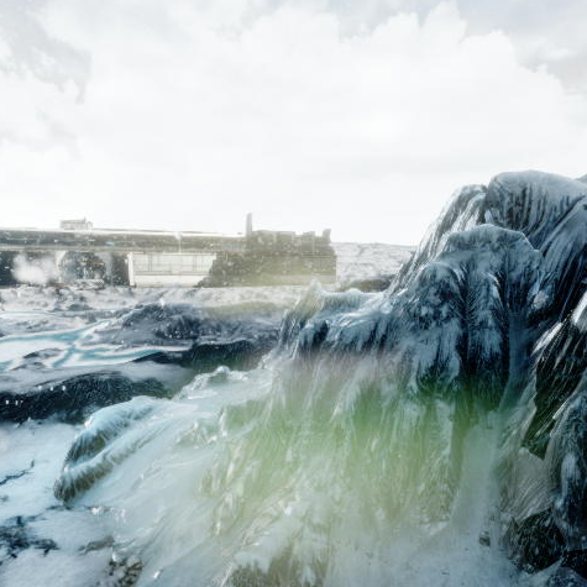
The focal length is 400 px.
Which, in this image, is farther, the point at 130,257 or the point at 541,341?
the point at 130,257

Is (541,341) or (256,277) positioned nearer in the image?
(541,341)

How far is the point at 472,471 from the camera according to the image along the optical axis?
3223mm

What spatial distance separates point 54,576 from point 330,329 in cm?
432

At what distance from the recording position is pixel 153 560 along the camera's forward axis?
4.47 m

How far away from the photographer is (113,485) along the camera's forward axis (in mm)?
6174

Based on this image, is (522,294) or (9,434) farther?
(9,434)

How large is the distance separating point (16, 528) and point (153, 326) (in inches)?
540

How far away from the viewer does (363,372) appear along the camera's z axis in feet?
13.3

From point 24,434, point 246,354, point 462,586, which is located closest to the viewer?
point 462,586

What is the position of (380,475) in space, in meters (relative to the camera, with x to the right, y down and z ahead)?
(0.75, 1.59, 3.31)

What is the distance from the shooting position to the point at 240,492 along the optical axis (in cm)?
428

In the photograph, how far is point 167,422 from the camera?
7.58 meters

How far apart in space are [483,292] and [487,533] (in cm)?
231

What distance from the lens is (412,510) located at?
10.3ft

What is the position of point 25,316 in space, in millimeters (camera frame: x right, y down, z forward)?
(-15942, 1509, 23385)

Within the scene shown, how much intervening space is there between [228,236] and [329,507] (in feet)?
118

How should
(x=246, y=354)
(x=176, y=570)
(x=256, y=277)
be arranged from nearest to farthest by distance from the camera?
(x=176, y=570) → (x=246, y=354) → (x=256, y=277)

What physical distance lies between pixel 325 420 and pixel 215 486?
6.95ft

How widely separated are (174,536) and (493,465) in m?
3.83

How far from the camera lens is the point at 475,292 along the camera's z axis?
14.0 feet

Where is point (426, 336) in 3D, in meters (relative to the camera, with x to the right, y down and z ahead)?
(1.37, 0.46, 4.05)

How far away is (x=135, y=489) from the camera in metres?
5.84
